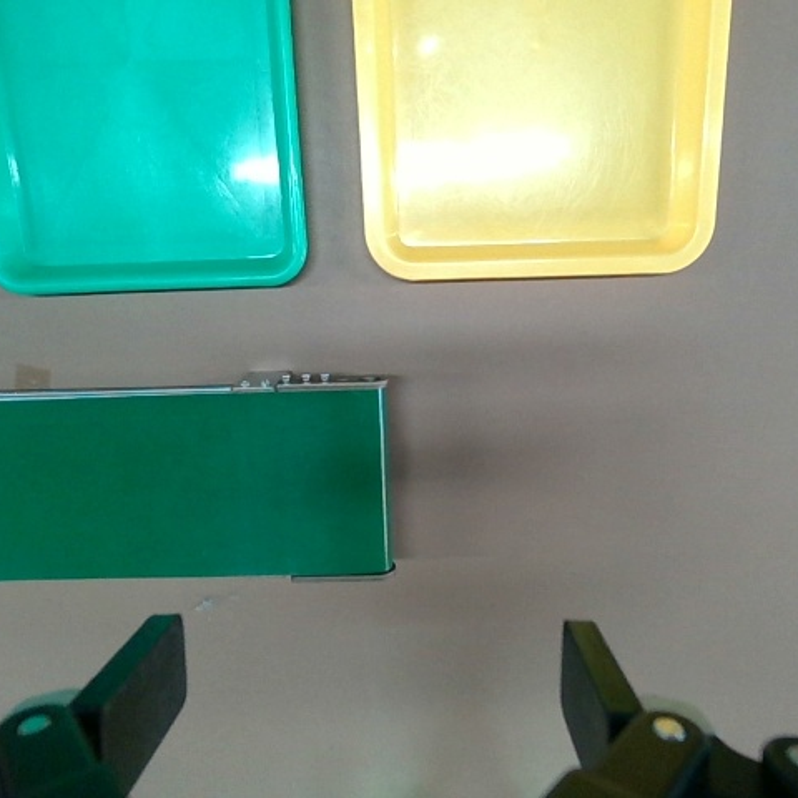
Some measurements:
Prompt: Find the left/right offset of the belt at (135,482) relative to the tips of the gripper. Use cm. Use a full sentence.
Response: Measured left/right from the fingertips, the belt at (135,482) sits 20.5 centimetres to the left.

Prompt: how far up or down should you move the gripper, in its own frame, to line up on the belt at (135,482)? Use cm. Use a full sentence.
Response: The TCP, moving up or down in the end effector's frame to center on the belt at (135,482), needs to go 4.0 centimetres down.

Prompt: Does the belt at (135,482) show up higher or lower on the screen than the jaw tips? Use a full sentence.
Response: In the image, the belt at (135,482) appears higher than the jaw tips.

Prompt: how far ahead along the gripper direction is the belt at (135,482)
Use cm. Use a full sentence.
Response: The gripper's remaining advance to be level with the belt at (135,482) is 32.6 centimetres.

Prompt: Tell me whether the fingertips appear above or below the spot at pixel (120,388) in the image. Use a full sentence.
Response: In the image, the fingertips are below the spot at pixel (120,388).

